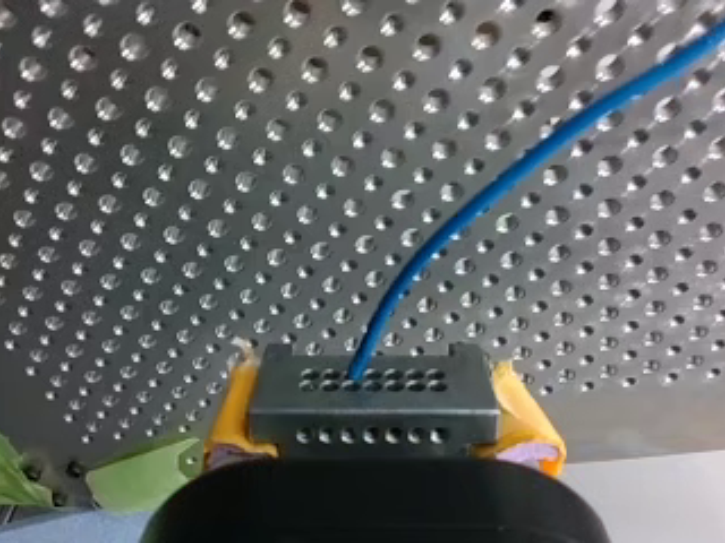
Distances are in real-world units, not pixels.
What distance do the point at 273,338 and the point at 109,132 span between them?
123mm

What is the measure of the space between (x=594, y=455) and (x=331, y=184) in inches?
9.03

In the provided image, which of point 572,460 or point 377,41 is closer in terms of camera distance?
point 377,41

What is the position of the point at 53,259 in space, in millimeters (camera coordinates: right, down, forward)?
(-139, -6, 308)

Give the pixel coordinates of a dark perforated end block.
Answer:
(377, 392)

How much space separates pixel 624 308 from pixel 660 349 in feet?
0.12

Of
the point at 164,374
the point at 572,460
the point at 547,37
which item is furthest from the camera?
the point at 572,460

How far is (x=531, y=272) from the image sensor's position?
303 mm

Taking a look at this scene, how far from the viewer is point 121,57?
245 millimetres

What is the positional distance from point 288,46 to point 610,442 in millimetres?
275

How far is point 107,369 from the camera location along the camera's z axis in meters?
0.36

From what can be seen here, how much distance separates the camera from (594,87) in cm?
24.5

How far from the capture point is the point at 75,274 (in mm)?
313

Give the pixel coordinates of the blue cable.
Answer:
[513,170]

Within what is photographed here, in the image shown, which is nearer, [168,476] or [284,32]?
[284,32]

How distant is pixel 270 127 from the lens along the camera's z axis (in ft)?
0.86

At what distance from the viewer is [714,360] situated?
33.2cm

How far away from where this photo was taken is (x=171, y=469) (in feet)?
1.28

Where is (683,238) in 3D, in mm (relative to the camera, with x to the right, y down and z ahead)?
(133, -14, 286)
